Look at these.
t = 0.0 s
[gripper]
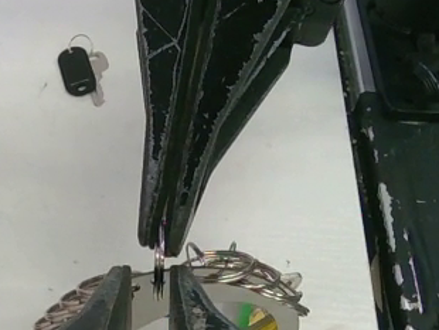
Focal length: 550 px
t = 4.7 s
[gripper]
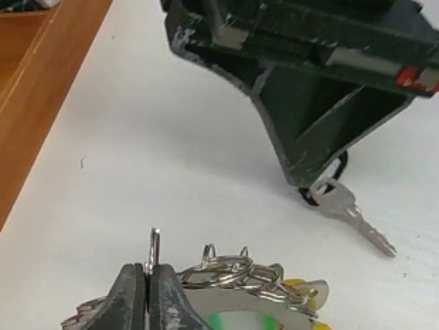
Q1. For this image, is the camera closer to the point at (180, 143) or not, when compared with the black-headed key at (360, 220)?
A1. no

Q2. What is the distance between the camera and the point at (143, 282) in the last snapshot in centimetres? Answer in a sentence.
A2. I'd say 12.6 cm.

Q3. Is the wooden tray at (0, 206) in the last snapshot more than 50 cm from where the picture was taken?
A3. no

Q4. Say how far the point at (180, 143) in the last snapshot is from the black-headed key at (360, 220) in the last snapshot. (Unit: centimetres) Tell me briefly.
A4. Estimated: 11.9 cm.

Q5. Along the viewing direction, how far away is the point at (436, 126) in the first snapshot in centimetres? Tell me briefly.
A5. Close to 37.2 cm.

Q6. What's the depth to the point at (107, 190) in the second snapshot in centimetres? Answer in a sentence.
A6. I'd say 33.0 cm.

